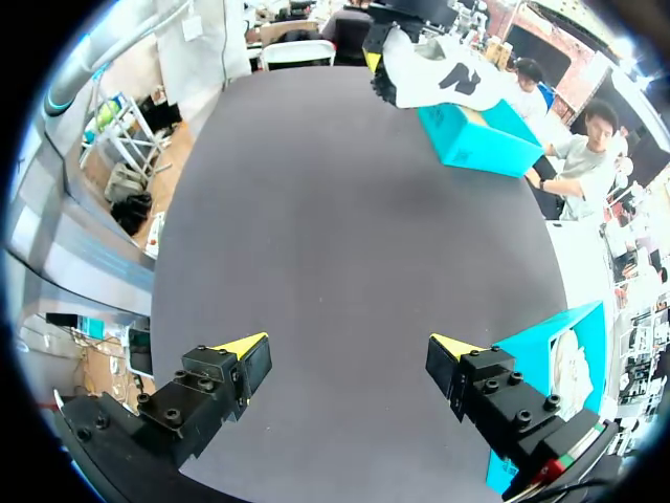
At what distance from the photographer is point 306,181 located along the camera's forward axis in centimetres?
40.9

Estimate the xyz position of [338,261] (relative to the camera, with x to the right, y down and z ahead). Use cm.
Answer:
(-1.8, 0.6, 35.9)

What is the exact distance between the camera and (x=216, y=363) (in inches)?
2.46

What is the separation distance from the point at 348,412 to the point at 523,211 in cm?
61.8

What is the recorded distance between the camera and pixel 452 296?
354 mm

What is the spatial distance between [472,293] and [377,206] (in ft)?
0.79

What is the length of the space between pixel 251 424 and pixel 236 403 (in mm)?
302

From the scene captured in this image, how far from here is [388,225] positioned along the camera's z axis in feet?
1.28

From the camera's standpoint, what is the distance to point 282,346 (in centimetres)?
30.5

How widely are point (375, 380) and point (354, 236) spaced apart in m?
0.24

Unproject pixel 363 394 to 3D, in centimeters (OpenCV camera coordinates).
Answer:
(2.2, 20.8, 28.9)

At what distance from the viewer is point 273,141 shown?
44.6 cm

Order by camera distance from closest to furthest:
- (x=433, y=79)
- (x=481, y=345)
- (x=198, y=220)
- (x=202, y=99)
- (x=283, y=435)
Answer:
(x=433, y=79) → (x=283, y=435) → (x=481, y=345) → (x=198, y=220) → (x=202, y=99)

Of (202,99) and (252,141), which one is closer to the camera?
(252,141)

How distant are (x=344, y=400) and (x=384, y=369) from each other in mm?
79

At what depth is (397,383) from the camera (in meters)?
0.30

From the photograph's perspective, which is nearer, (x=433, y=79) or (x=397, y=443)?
(x=433, y=79)

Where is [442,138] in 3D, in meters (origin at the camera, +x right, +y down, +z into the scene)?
(0.221, -0.283, 0.437)

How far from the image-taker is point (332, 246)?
366 mm

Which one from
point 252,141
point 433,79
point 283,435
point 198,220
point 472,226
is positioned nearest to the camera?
point 433,79

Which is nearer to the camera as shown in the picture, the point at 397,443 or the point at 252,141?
the point at 397,443

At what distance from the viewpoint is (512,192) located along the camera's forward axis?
464 mm

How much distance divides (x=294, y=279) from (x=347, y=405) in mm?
215
